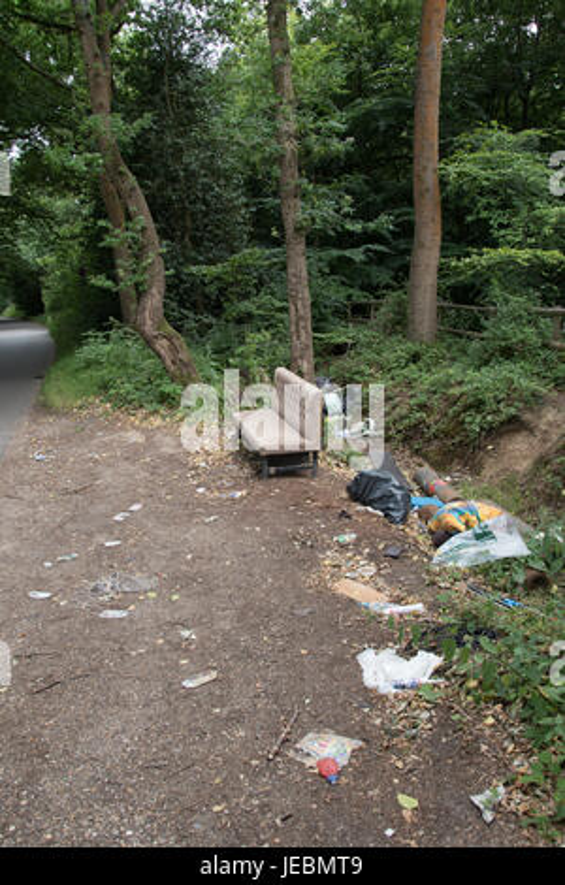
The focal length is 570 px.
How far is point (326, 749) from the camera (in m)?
2.715
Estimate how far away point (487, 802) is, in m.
2.354
